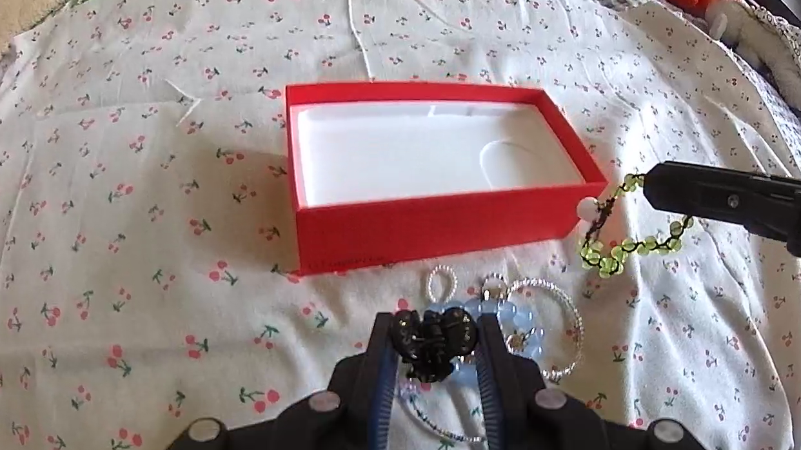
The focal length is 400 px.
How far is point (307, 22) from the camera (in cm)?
33.5
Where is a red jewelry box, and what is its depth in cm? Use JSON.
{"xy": [398, 171], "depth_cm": 21.6}
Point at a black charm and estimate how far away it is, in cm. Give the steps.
Location: (431, 340)
Edges: (432, 311), (437, 381)
Span in pixels = √((437 − 432)² + (381 − 311)²) = 70 px
Actual span ≈ 2.1 cm
Depth = focal length × actual span ÷ span in pixels = 400 × 2.1 ÷ 70 = 12.0 cm
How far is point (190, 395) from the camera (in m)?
0.148
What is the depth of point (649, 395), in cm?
20.3
